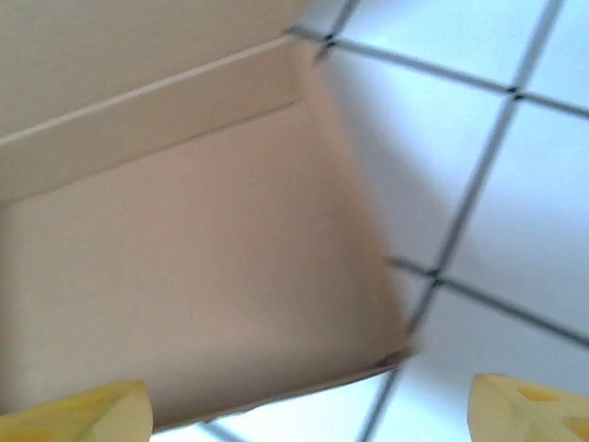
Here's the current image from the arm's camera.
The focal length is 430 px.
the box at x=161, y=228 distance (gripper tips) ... 15 cm.
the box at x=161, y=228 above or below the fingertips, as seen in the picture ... Above.
